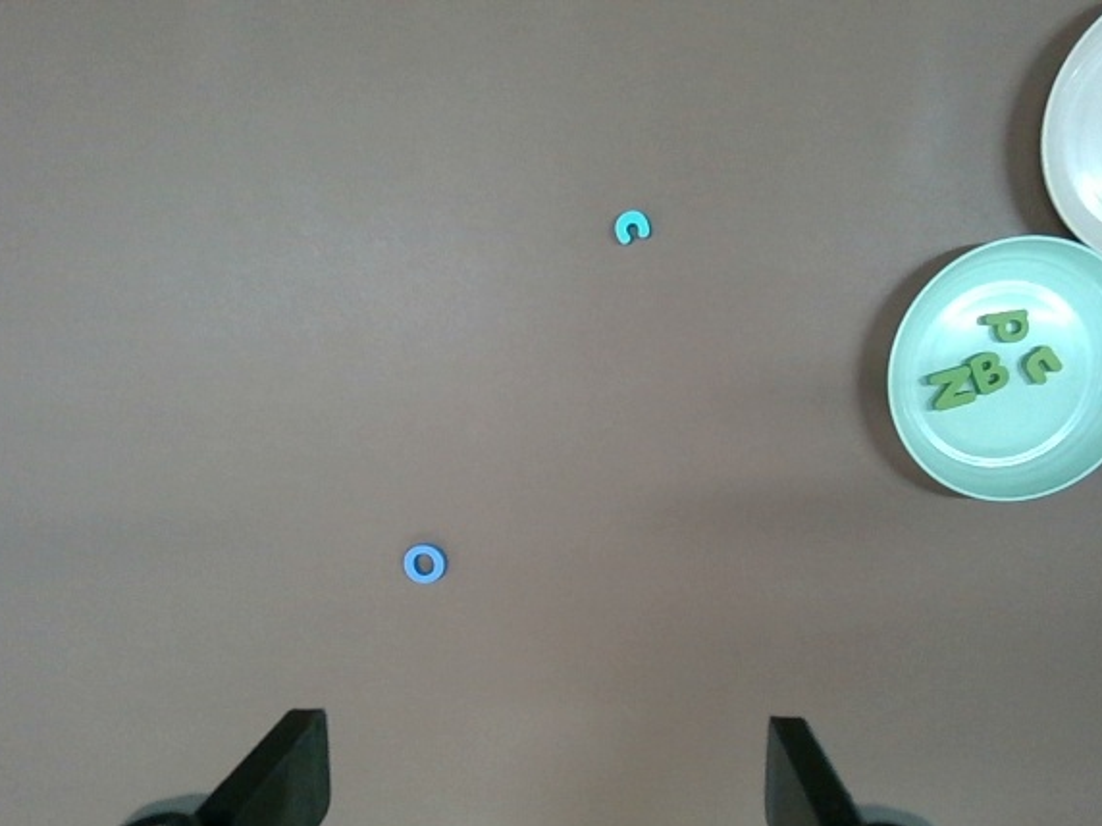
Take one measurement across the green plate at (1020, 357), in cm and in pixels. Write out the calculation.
Physical span ≈ 19.7 cm
Edges: (1020, 237), (1020, 499)
Span in pixels = 499 - 237 = 262 px
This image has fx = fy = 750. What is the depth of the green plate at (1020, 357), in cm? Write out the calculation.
Depth = focal length × physical span / span in pixels = 750 × 19.7 / 262 = 56.4 cm
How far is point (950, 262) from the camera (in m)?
0.564
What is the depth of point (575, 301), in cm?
57.1
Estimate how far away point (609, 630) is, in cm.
62.1
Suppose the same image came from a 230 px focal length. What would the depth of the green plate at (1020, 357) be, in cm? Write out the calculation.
Depth = focal length × physical span / span in pixels = 230 × 19.7 / 262 = 17.3 cm
